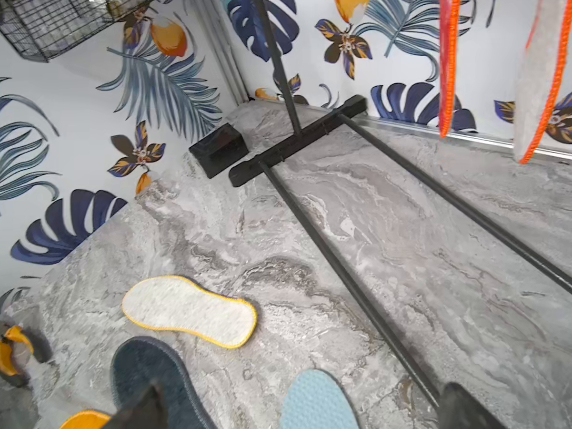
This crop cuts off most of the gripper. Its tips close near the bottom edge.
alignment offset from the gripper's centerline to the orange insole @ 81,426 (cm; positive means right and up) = -27, -29
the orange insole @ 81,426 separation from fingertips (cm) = 43
